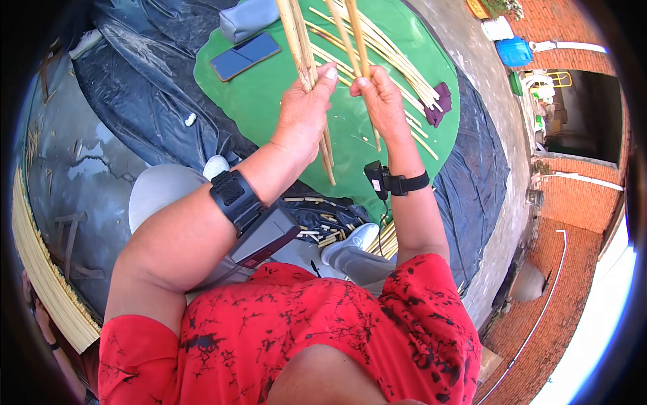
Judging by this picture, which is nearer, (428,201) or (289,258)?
(428,201)

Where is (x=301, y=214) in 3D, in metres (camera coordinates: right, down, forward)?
(-0.080, 0.049, 0.713)

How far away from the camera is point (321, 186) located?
520mm

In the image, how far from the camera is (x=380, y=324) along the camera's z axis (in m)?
0.205

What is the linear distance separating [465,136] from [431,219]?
119.4cm

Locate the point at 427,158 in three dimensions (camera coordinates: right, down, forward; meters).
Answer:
(0.351, -0.142, 0.638)

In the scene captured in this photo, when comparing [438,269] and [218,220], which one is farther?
[438,269]

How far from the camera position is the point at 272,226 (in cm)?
17.7

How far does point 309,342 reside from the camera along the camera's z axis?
164 millimetres

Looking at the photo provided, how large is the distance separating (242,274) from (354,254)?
0.408 meters

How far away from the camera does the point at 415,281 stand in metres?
0.254

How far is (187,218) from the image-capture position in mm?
157

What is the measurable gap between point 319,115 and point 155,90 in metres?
0.654

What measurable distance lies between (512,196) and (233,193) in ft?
9.894

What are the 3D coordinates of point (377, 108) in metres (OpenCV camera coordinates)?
(0.074, -0.129, 0.265)

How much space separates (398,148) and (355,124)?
0.260 meters

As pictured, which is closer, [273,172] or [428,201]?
[273,172]

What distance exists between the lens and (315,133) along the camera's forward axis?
0.668ft

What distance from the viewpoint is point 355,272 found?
62.5 cm

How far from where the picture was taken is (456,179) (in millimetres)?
1102

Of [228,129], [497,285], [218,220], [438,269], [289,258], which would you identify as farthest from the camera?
[497,285]

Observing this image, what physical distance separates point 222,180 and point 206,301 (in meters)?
0.129

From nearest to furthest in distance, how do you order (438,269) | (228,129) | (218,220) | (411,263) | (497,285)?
1. (218,220)
2. (438,269)
3. (411,263)
4. (228,129)
5. (497,285)
